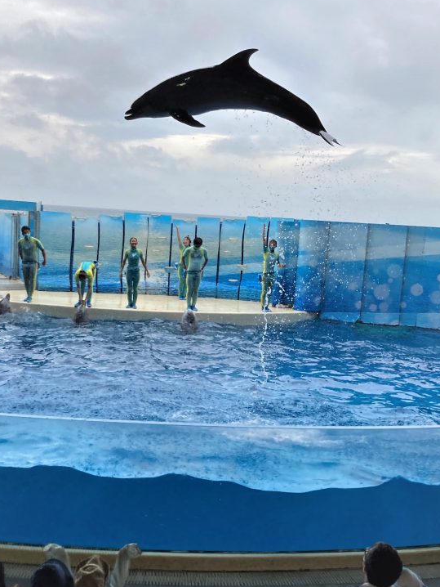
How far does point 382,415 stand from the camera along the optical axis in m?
6.46

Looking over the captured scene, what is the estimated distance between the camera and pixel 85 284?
11954 mm

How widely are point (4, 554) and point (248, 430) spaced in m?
1.41

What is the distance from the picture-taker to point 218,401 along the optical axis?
263 inches

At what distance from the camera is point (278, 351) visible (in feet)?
31.0

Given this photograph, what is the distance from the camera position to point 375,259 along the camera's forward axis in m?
12.1

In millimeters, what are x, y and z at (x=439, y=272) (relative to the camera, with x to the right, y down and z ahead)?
(3910, -364, 11909)

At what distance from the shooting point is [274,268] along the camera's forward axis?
1302cm

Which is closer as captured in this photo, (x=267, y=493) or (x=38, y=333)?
(x=267, y=493)

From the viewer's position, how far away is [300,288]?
1270cm

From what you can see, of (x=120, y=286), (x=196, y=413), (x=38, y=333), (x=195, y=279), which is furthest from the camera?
(x=120, y=286)

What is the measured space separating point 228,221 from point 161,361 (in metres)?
6.39

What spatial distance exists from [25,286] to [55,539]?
8.73 m

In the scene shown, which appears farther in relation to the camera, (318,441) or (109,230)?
(109,230)

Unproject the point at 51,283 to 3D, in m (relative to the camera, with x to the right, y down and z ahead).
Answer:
(-3.46, -0.21, 13.37)

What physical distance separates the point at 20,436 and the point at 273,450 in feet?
4.41

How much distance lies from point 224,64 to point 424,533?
111 inches

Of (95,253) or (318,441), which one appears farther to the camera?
(95,253)

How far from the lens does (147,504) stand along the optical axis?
3.37 meters

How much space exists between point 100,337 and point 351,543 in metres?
6.58

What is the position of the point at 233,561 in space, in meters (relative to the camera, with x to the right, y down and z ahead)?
(0.07, 1.38, 3.34)

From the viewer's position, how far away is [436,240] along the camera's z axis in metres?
11.9

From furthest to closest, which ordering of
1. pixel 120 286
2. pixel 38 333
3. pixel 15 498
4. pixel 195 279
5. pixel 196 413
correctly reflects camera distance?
pixel 120 286 → pixel 195 279 → pixel 38 333 → pixel 196 413 → pixel 15 498
